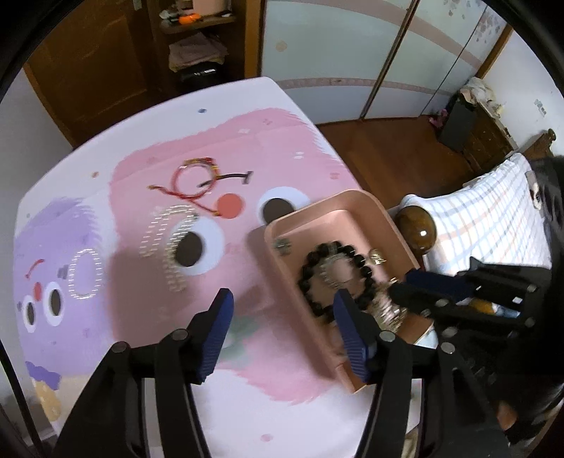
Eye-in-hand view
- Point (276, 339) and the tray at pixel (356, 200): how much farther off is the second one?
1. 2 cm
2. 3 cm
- 2
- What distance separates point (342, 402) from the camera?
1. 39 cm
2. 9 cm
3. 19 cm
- 3
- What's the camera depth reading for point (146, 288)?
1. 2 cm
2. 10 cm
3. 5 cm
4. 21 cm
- 4
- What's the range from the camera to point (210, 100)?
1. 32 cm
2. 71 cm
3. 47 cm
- 1
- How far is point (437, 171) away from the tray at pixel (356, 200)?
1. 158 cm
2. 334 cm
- 1
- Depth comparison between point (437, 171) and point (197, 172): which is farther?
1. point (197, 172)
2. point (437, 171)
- 2
